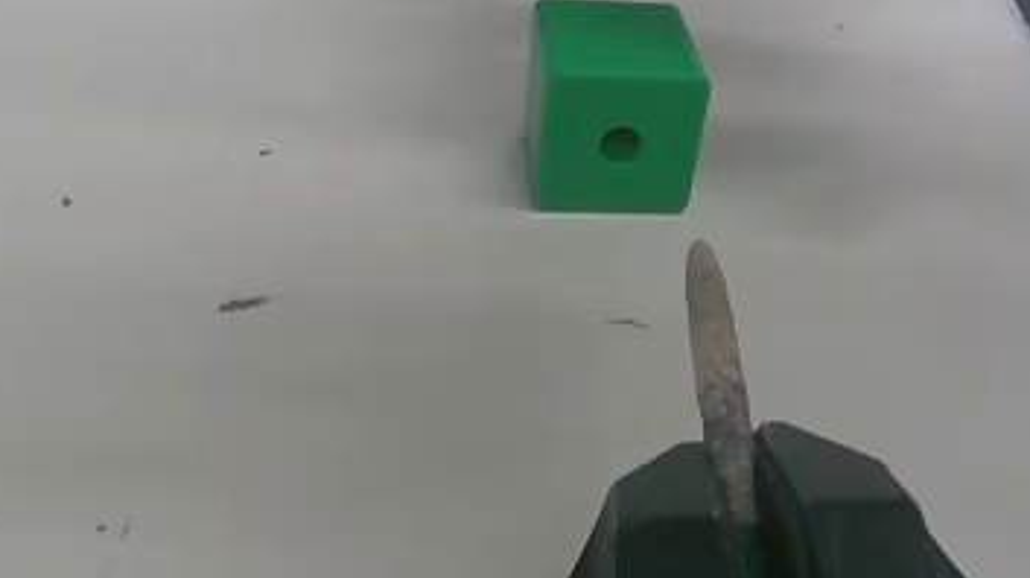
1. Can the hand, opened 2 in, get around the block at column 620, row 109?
yes
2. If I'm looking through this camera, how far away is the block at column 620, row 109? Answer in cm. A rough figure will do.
about 20 cm
